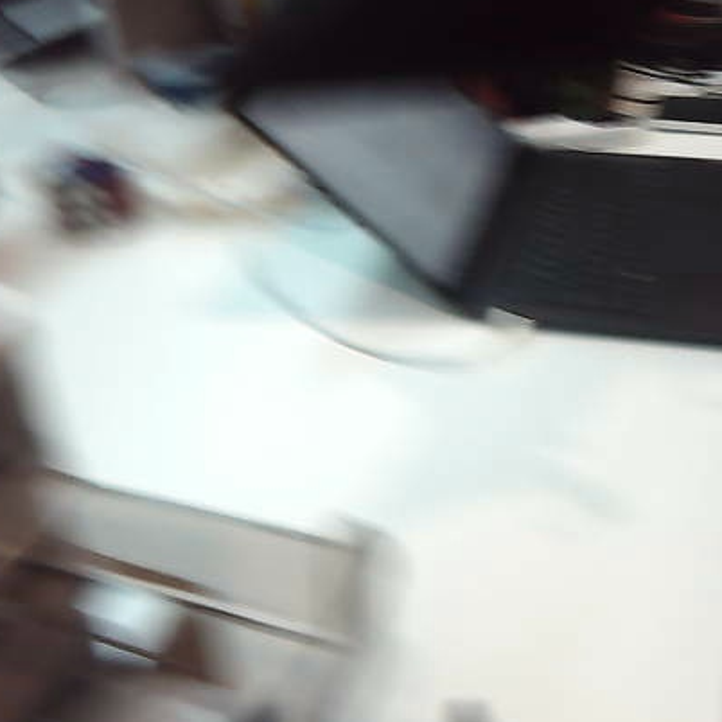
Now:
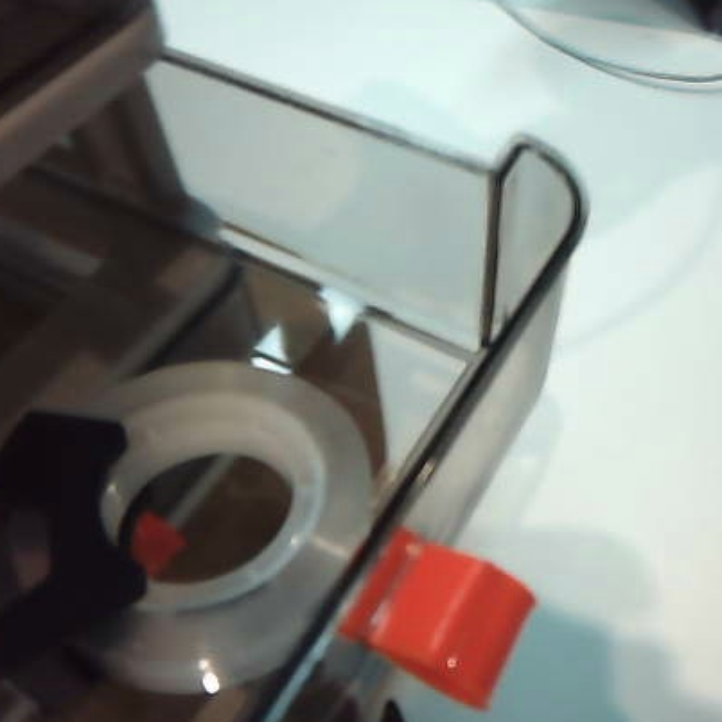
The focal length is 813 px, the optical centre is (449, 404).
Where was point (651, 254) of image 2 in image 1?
[456, 502]
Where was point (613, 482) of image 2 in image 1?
[455, 696]
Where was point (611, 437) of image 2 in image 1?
[448, 659]
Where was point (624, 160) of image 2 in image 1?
[424, 432]
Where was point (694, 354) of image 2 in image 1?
[500, 577]
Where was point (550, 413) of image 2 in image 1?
[397, 650]
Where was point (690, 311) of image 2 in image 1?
[492, 543]
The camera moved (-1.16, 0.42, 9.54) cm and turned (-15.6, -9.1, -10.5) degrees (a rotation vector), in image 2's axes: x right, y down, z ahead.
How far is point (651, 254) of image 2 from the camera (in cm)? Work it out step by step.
In image 1: (456, 502)
Lens distortion: small
Corrected for the turn = (456, 502) rotated by (15.6, 9.1, 10.5) degrees = (589, 292)
Shift in x = 589 − 651 = -62 px
Pixels from centre = 589 − 449 = 140 px
Depth = (focal length × move right − pixels from centre × move ahead) / shift = (813 × (-1.16) − 140 × 9.54) / (-62) = (-943.08 − 1335.6) / (-62) = -2278.68 / (-62) = 36.8 cm
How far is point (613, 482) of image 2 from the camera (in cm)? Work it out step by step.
In image 1: (455, 696)
Lens distortion: small
Corrected for the turn = (455, 696) rotated by (15.6, 9.1, 10.5) degrees = (550, 473)
Shift in x = 550 − 613 = -63 px
Pixels from centre = 550 − 449 = 101 px
Depth = (focal length × move right − pixels from centre × move ahead) / shift = (813 × (-1.16) − 101 × 9.54) / (-63) = (-943.08 − 963.54) / (-63) = -1906.62 / (-63) = 30.3 cm
